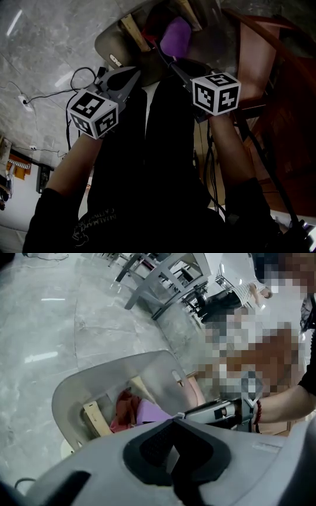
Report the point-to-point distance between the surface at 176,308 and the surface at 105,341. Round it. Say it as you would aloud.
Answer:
seventy-six centimetres
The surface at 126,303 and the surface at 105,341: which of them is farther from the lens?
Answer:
the surface at 126,303
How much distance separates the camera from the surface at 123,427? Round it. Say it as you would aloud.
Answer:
twenty-nine centimetres
